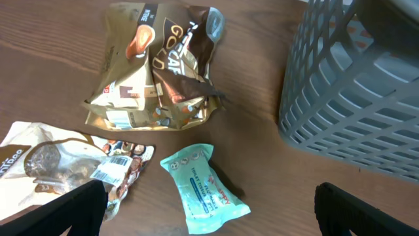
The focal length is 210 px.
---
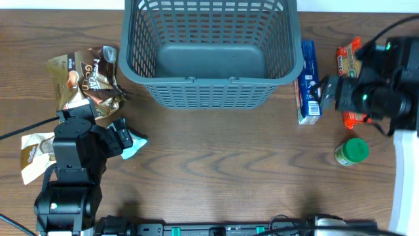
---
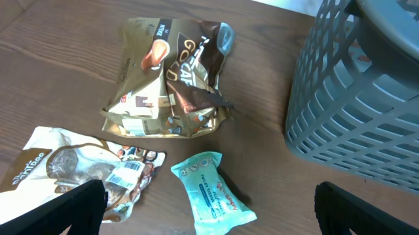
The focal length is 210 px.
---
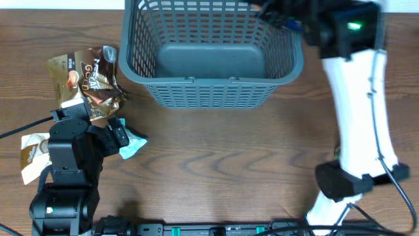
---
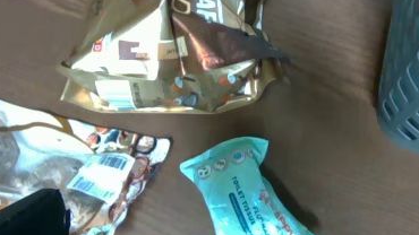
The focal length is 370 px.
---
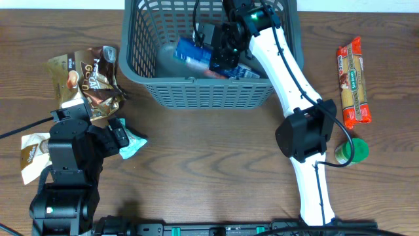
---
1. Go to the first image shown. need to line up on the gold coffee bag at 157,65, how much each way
Just 7.6 cm left and 0.5 cm up.
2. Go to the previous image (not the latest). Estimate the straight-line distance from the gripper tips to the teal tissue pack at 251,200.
20.4 cm, roughly.
